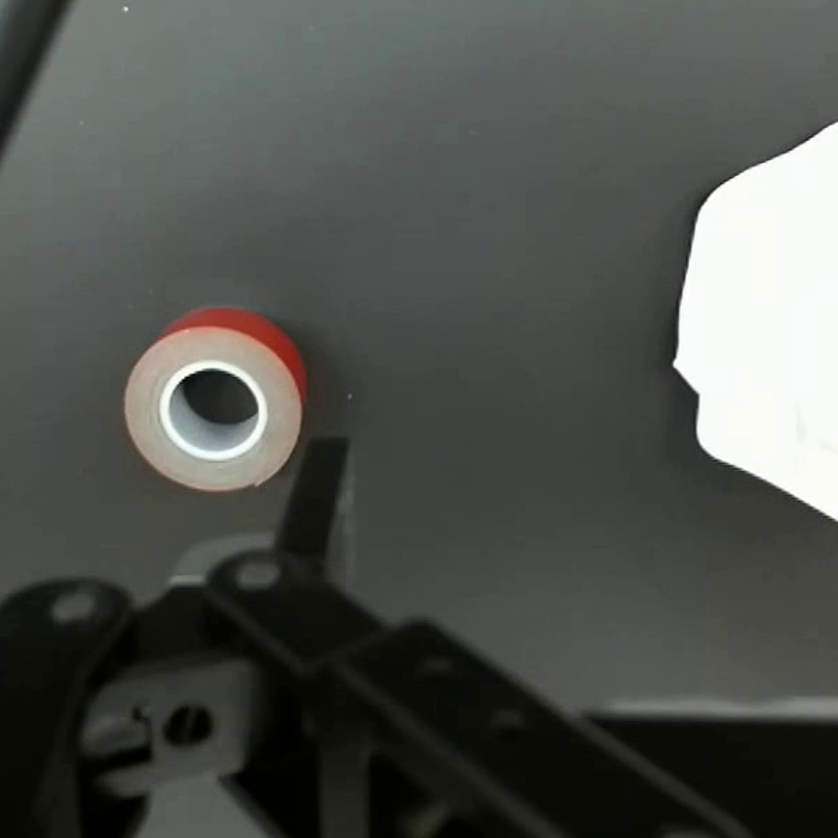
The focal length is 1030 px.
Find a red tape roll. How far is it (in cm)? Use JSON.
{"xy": [214, 457], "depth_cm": 31.3}
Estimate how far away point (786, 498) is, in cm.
35.4
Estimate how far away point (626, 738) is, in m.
0.091
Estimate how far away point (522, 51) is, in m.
0.304
